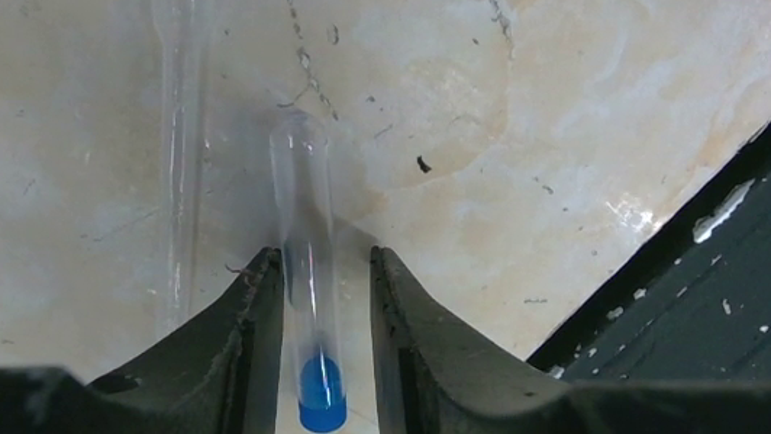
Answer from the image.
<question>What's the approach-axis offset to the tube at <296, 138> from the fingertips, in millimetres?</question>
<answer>approximately 16 millimetres</answer>
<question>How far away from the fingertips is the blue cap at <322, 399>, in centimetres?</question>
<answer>approximately 3.7 centimetres</answer>
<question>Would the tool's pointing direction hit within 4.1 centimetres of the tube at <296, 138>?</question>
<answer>yes</answer>
